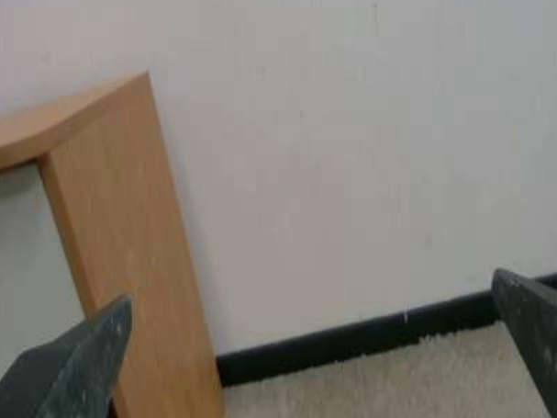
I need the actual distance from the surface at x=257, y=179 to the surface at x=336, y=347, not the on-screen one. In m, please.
0.277 m
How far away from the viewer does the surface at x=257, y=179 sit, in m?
0.735 m
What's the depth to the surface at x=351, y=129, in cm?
71.7 cm
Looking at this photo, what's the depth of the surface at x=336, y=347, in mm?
816 mm
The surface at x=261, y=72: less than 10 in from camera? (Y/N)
N
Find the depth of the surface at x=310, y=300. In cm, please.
79.5 cm
